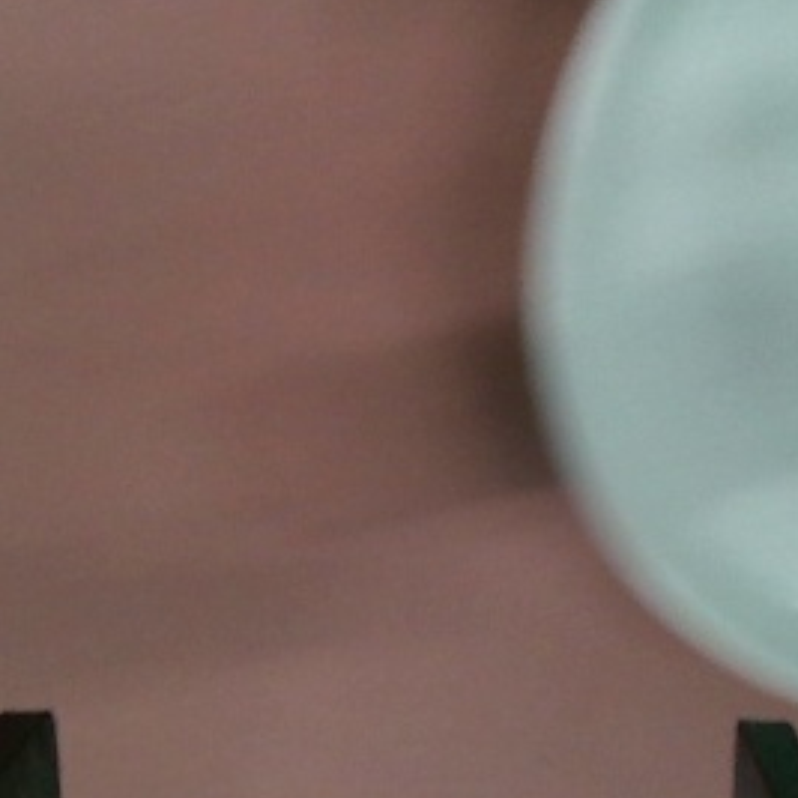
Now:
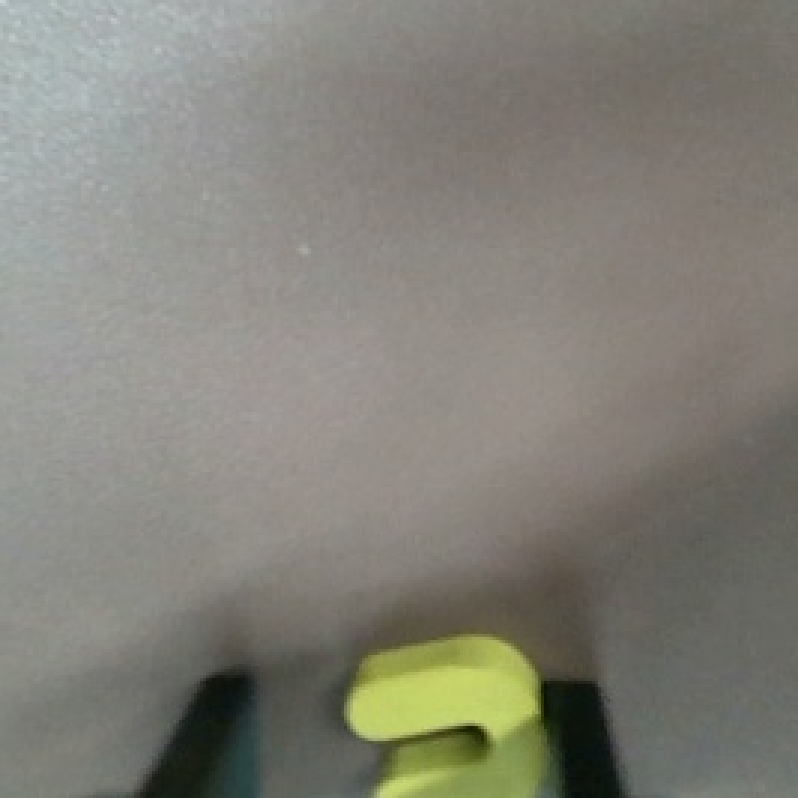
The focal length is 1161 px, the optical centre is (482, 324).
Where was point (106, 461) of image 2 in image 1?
out of view
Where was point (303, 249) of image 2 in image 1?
out of view
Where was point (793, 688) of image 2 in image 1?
out of view
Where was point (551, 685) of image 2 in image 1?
out of view
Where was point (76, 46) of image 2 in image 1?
out of view
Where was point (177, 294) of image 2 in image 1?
out of view
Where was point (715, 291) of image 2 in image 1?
out of view
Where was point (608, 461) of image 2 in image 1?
out of view
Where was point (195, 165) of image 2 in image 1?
out of view
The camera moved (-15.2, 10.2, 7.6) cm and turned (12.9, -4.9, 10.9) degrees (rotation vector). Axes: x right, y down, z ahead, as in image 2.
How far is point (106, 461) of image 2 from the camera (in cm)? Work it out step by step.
In image 1: out of view, so can't triangulate
Depth by eye ≈ 14.7 cm
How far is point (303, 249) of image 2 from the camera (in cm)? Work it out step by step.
In image 1: out of view, so can't triangulate
Depth by eye ≈ 14.0 cm
